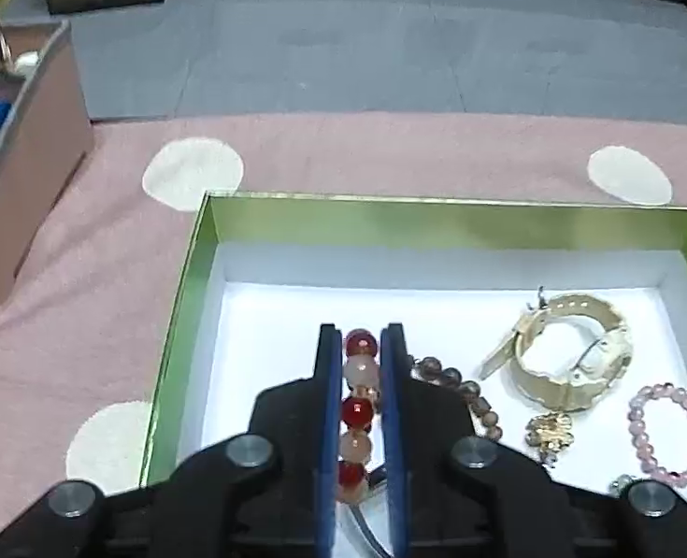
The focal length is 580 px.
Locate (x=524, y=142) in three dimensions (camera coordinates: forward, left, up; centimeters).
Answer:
(41.6, -13.9, 10.2)

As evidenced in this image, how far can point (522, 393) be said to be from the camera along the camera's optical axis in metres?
0.288

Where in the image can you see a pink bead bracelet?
[669,432]

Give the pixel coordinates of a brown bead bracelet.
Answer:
(465, 391)

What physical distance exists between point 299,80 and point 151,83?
0.344 m

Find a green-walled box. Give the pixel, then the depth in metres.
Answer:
[450,207], 0.276 metres

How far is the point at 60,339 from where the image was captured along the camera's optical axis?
300 millimetres

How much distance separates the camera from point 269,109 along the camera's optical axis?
1.161 meters

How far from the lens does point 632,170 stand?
40.6 cm

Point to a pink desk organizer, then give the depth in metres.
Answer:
[3,181], 0.290 metres

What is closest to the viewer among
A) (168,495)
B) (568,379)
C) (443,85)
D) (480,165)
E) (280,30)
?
(168,495)

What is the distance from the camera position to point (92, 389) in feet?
0.930

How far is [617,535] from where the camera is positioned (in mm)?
70

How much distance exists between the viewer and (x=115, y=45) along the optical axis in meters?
1.309

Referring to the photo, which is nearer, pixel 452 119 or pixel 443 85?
pixel 452 119

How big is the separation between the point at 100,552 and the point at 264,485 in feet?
0.087

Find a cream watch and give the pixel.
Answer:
[571,352]

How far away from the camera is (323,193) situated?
1.240ft

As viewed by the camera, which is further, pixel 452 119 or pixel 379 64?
pixel 379 64

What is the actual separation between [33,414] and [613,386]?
1.032 feet

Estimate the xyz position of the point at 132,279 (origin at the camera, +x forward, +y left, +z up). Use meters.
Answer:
(0.328, 0.126, -0.003)

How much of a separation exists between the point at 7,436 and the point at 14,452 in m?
0.011
